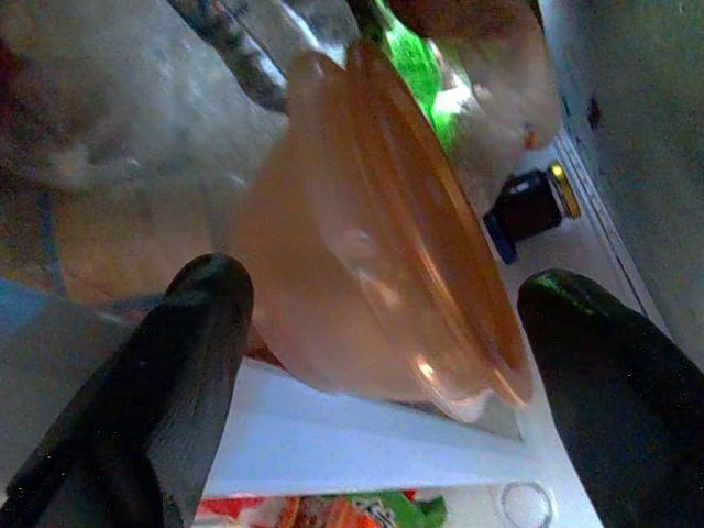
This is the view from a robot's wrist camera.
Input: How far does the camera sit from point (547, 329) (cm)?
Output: ~9.1 centimetres
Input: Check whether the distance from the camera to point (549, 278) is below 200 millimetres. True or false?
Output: true
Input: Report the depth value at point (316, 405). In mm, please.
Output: ~144 millimetres
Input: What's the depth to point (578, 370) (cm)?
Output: ~8.0 centimetres
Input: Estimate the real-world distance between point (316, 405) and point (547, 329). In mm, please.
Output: ~81 millimetres
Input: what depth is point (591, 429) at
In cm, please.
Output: ~7.6 centimetres
